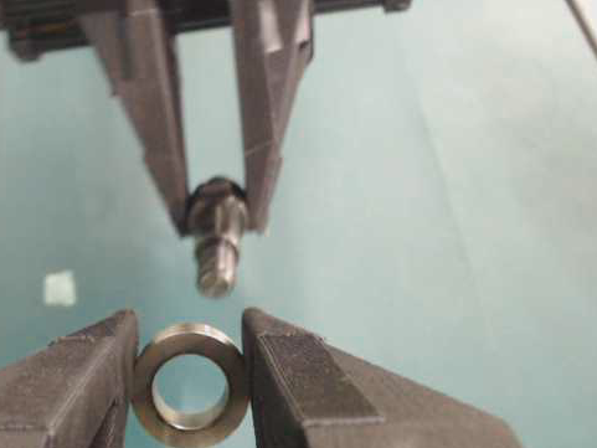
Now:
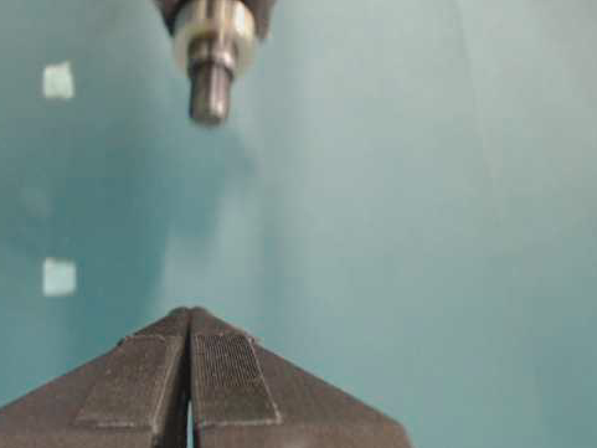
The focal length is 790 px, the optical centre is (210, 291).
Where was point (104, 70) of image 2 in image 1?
[92, 301]
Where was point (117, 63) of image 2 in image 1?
[105, 294]
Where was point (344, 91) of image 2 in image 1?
[338, 318]
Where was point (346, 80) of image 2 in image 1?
[340, 307]
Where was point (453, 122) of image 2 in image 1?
[453, 348]
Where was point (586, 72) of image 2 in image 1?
[582, 294]
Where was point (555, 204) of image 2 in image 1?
[568, 433]
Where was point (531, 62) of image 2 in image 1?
[526, 285]
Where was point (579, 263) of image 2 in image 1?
out of view
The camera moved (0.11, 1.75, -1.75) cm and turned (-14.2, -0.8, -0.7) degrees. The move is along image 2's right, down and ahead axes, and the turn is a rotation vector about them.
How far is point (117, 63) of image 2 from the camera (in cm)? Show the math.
In image 1: (105, 294)
Lens distortion: small
Corrected for the turn = (105, 294) rotated by (14.2, 0.8, 0.7) degrees = (114, 93)
Disparity in y = 93 - 63 = 30 px
Pixels from centre = 93 - 291 = -198 px
Depth = (focal length * move down - pixels from centre * move ahead) / disparity = (790 * 1.75 - (-198) * (-1.75)) / 30 = (1382.5 - 346.5) / 30 = 1036 / 30 = 34.5 cm
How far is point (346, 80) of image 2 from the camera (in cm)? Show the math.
In image 1: (340, 307)
Lens distortion: small
Corrected for the turn = (340, 307) rotated by (14.2, 0.8, 0.7) degrees = (356, 110)
Disparity in y = 110 - 80 = 30 px
Pixels from centre = 110 - 291 = -181 px
Depth = (focal length * move down - pixels from centre * move ahead) / disparity = (790 * 1.75 - (-181) * (-1.75)) / 30 = (1382.5 - 316.75) / 30 = 1065.75 / 30 = 35.5 cm
